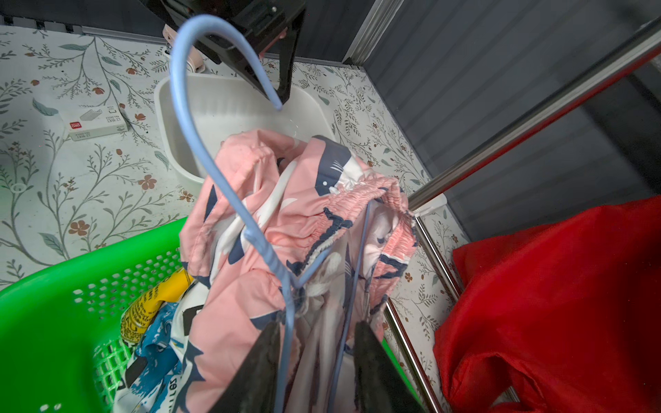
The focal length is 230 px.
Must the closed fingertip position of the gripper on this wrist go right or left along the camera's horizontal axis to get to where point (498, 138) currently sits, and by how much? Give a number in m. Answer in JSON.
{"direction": "right", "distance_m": 0.194}

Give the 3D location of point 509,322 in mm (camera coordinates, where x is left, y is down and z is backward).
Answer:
(-268, 158, -327)

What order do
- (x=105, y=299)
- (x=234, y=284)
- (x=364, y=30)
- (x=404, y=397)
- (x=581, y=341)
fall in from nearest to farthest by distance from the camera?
(x=404, y=397) < (x=234, y=284) < (x=105, y=299) < (x=581, y=341) < (x=364, y=30)

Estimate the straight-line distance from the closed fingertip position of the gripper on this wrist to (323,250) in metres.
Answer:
0.066

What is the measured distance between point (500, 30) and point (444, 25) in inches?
4.79

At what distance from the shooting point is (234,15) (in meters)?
0.142

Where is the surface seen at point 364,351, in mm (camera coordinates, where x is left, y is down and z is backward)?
(-15, 48, -80)

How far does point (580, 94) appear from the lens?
0.661 ft

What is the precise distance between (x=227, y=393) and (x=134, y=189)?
299 millimetres

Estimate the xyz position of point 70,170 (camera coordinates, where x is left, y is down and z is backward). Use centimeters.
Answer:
(27.8, -3.4, -25.7)

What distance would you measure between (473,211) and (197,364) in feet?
2.054

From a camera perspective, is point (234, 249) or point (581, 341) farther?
point (581, 341)

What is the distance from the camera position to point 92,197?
25.5cm

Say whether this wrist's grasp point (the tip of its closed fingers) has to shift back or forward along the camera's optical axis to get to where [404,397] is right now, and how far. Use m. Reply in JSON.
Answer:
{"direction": "back", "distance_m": 0.032}

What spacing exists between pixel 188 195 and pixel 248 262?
7.58 inches

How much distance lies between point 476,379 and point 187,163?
1.540ft

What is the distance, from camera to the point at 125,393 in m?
0.183

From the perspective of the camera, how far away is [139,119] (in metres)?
0.317

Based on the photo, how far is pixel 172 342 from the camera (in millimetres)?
193

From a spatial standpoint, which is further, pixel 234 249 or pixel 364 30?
pixel 364 30

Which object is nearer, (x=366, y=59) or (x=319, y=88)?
(x=319, y=88)

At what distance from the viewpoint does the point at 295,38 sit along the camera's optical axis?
0.166 metres

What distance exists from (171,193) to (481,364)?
0.449 metres

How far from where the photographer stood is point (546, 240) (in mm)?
313

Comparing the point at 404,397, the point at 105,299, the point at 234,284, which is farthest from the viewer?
the point at 105,299

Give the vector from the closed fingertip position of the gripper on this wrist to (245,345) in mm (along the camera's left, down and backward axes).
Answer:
(45, 28, -41)

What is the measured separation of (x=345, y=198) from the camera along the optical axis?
17.8cm
